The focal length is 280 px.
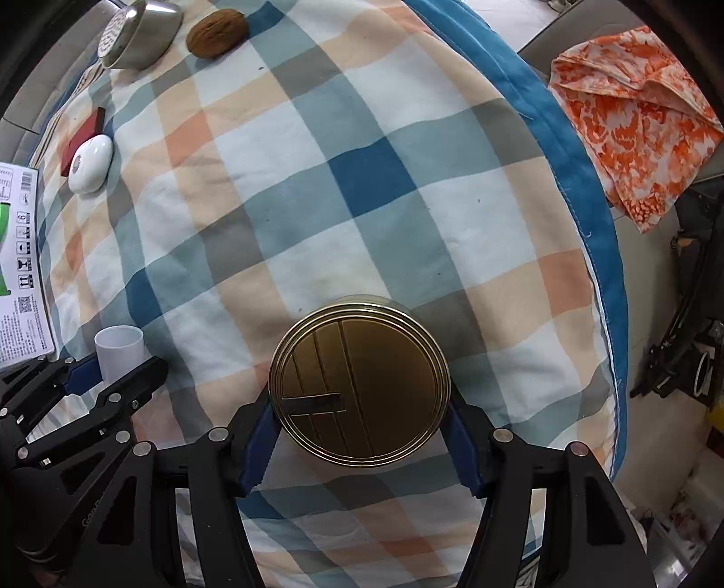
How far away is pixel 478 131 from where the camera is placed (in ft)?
0.31

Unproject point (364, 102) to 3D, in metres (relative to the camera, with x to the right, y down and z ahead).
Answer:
(0.002, -0.091, 0.098)

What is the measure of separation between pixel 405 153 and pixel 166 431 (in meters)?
0.21

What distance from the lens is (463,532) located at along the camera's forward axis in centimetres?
13.5

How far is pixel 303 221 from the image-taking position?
0.369 feet

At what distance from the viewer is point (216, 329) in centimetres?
12.5

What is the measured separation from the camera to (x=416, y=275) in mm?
109

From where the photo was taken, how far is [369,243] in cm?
11.0

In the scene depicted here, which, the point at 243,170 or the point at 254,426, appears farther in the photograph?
the point at 243,170

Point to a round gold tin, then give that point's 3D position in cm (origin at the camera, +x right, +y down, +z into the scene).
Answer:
(359,388), at (0.0, 2.7, 9.1)

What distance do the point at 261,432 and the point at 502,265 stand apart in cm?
11.1

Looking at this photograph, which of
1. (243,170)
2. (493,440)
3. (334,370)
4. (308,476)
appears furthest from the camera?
(308,476)

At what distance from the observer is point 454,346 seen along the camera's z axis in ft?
0.37

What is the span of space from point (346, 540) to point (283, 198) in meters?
0.21

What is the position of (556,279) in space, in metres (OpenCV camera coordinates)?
(0.090, -0.013, 0.103)

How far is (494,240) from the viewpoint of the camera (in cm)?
10.3

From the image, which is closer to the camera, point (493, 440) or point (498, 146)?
point (493, 440)

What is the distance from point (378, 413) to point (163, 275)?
0.13 metres
